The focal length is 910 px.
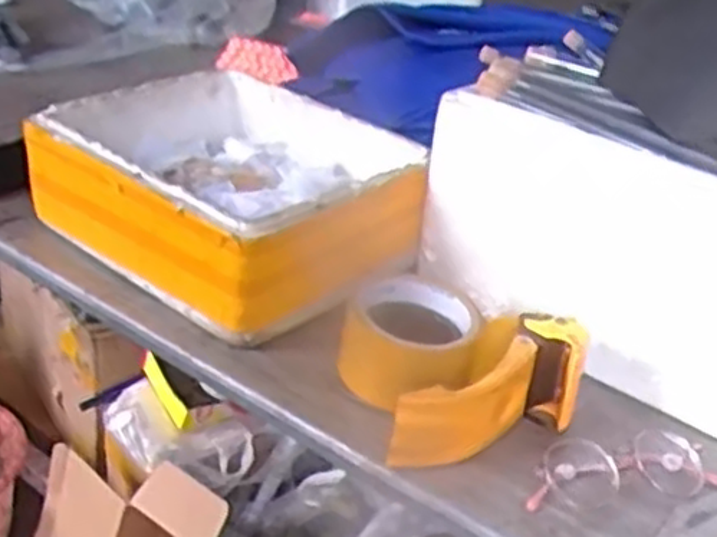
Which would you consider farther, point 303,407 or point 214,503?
point 214,503

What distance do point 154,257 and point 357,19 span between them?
42.3 cm

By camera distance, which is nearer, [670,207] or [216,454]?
[670,207]

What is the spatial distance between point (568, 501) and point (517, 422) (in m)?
0.073

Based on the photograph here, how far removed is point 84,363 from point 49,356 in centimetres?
12.0

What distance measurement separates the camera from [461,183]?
2.474 ft

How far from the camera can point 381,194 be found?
2.391ft

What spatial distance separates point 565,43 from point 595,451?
35.5 cm

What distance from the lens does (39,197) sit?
78.7cm

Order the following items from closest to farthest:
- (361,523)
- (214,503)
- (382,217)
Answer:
(382,217) < (214,503) < (361,523)

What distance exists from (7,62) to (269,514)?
0.700 m

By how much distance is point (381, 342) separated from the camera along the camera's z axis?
627 mm

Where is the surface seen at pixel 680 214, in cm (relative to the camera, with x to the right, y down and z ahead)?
(23.0, -3.8, 65.0)

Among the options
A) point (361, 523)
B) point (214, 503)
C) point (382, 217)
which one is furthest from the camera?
point (361, 523)

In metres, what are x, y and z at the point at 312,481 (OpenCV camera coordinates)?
(-0.066, 0.305, 1.305)

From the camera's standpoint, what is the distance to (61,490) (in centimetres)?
124.4

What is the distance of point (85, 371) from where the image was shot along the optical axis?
1.347 m

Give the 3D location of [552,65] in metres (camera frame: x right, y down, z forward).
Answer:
(0.156, -0.164, 0.735)

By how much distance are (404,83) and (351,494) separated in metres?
0.632

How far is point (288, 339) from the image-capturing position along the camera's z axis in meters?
0.696

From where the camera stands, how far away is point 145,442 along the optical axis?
124.6 centimetres

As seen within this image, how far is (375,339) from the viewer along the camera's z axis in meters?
0.627

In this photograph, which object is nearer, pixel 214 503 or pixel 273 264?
pixel 273 264
